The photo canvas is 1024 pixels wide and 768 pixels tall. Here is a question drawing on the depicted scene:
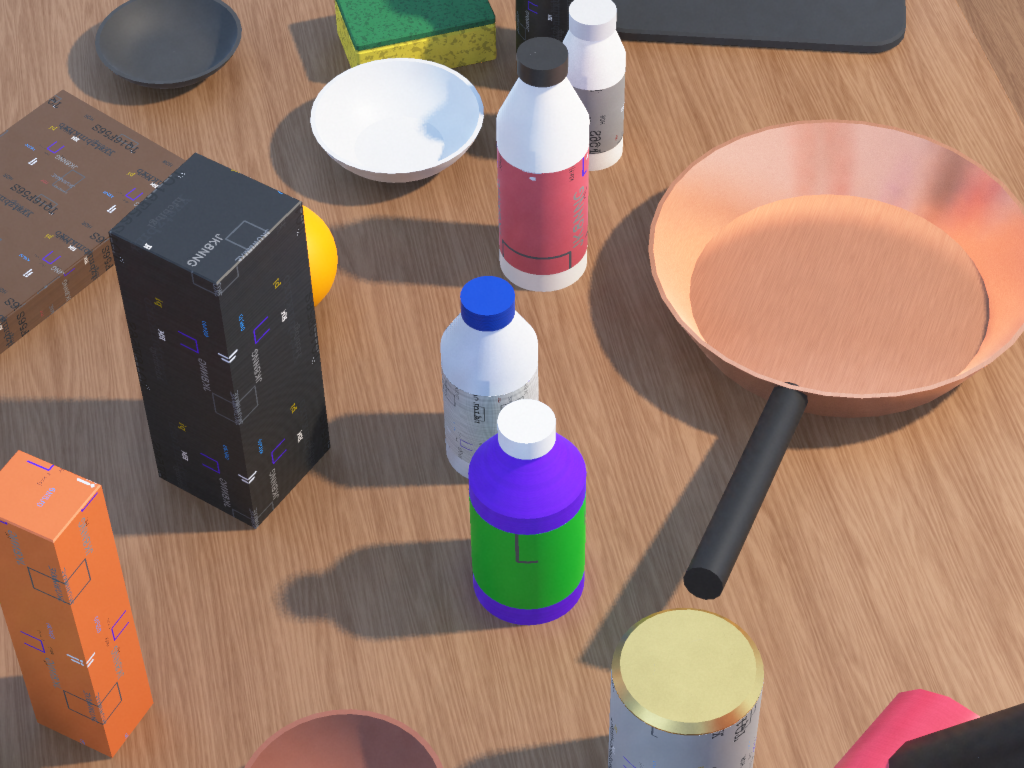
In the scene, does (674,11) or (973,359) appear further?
(674,11)

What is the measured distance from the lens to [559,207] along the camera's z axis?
134.9 cm

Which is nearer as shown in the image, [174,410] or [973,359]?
[174,410]

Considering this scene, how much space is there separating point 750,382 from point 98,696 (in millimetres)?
426

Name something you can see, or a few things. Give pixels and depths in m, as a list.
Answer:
- box [69, 605]: 1.075 m

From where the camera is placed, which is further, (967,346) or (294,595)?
(967,346)

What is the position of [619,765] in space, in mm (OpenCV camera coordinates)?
(54, 191, 1114)

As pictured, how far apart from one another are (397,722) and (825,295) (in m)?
0.42

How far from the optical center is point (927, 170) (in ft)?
4.68

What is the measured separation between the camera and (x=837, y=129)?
143.7cm

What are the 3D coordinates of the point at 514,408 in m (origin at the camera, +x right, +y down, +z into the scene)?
(0.001, 0.013, 1.156)

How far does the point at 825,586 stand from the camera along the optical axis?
1.25 m

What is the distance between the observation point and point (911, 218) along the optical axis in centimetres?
143.5

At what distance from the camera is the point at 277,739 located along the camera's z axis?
1.14 metres

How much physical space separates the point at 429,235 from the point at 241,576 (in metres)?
0.29

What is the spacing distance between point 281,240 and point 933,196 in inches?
18.63

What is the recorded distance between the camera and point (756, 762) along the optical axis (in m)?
1.17

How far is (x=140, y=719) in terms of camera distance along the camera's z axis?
119.1 cm
